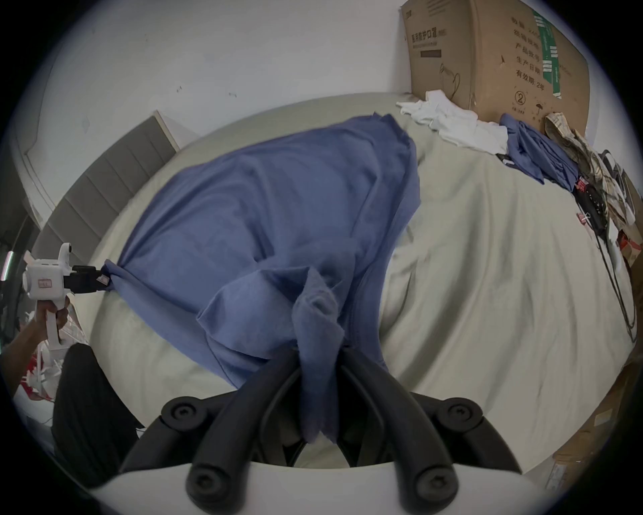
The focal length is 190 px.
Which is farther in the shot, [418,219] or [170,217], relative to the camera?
[170,217]

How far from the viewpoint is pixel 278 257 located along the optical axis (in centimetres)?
17.4

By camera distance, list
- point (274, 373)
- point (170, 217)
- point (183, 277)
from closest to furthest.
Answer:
point (274, 373) → point (183, 277) → point (170, 217)

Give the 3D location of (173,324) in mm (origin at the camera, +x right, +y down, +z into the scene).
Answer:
(-155, 70, 154)

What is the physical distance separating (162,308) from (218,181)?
9.56 inches

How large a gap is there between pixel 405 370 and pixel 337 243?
0.385 feet

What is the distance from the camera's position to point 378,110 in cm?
43.2

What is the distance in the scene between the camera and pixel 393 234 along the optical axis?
16.4cm

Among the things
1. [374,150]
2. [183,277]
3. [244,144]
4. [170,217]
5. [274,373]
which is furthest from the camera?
[244,144]

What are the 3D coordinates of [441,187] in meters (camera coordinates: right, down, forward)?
(0.150, -0.088, 0.197)

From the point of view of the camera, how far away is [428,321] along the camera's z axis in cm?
12.2

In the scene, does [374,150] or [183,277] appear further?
[374,150]

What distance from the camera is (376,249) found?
165 millimetres

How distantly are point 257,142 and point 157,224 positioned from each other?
0.313 metres

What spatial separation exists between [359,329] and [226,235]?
0.183m

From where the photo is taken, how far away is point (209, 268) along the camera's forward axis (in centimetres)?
19.3

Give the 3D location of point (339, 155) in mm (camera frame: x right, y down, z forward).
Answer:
(27, -155, 259)

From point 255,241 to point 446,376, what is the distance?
0.700 feet

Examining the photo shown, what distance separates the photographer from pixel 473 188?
0.188m

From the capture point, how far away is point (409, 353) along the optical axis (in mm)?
113

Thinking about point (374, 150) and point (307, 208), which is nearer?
point (307, 208)

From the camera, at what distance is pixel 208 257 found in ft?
0.662

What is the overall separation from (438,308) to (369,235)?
8.9cm
